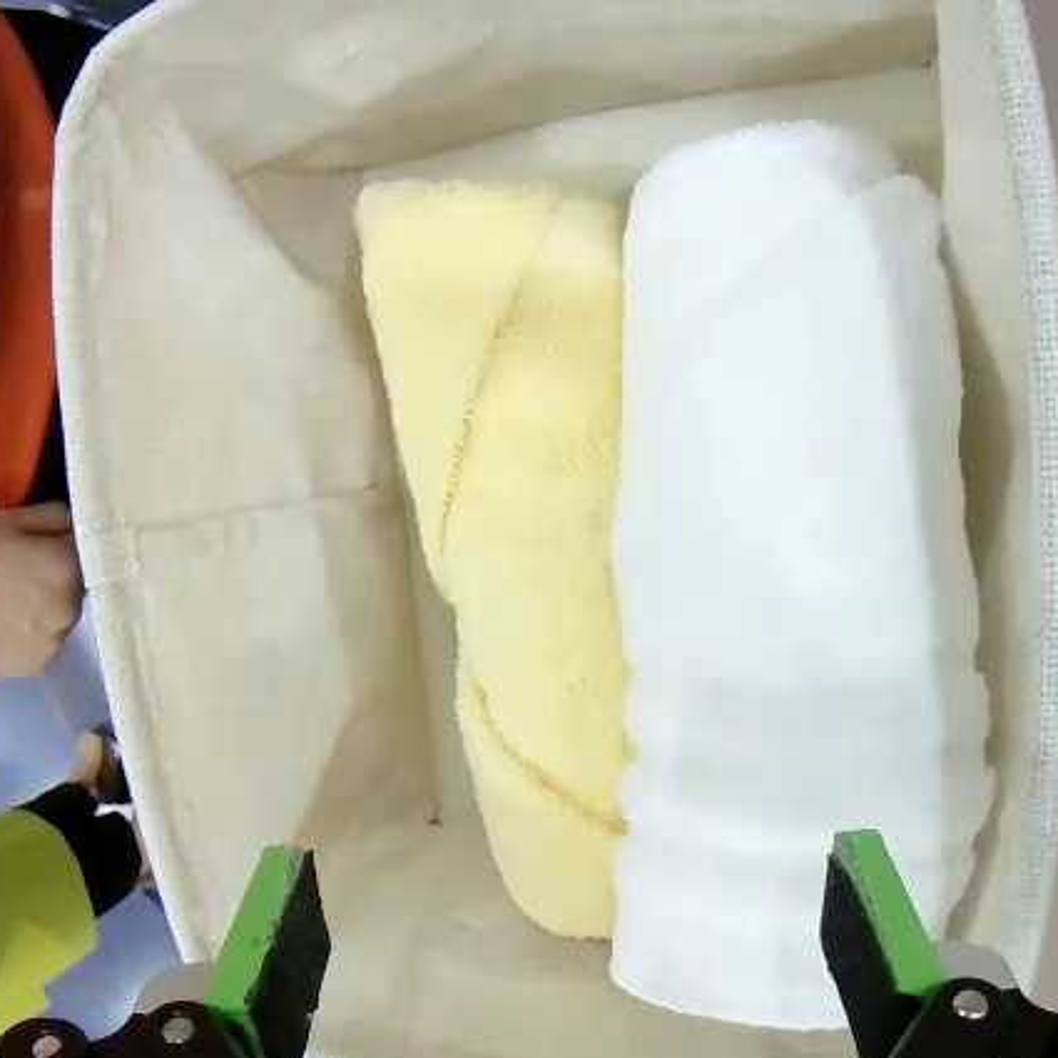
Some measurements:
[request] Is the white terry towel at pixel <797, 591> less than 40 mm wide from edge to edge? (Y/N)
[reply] N
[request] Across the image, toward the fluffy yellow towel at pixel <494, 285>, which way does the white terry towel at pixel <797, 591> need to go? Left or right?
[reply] left
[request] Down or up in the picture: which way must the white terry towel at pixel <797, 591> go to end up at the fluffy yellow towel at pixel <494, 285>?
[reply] up
